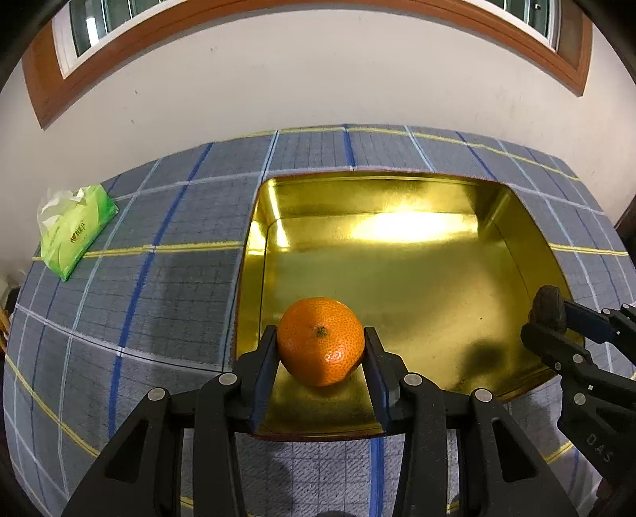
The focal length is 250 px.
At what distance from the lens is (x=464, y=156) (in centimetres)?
29.3

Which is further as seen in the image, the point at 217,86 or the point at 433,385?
the point at 217,86

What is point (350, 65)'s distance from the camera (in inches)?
13.44

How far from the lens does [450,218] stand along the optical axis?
0.21 metres

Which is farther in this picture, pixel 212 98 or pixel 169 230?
pixel 212 98

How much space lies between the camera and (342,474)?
111 millimetres

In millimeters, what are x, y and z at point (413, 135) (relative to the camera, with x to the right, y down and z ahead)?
(148, -211, 324)

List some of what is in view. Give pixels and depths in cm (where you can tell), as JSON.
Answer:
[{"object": "gold tin tray", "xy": [254, 238], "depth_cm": 16.3}, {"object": "green tissue pack", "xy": [75, 230]}, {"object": "dark fruit", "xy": [548, 308]}, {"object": "orange mandarin", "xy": [320, 341], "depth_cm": 9.6}]

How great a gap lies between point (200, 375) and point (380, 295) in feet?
0.47

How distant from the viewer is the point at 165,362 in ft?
0.50

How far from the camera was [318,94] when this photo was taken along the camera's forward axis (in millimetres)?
391

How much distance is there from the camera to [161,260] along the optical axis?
0.676 feet

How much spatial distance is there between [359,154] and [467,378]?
273mm

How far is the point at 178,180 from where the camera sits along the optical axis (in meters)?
0.28

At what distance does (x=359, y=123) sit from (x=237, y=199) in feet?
1.15

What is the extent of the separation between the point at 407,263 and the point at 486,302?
78mm

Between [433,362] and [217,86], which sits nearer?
[433,362]

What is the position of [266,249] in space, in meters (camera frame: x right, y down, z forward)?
(-0.045, -0.016, 0.202)
